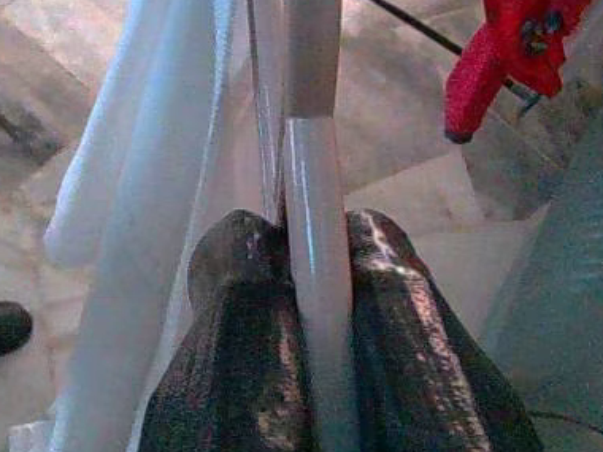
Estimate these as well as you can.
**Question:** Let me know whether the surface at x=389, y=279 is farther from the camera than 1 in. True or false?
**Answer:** True

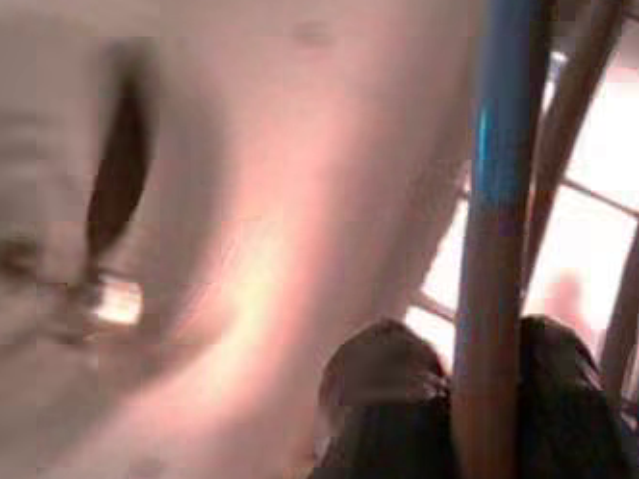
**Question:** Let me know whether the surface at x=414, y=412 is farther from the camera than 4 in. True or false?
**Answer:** False

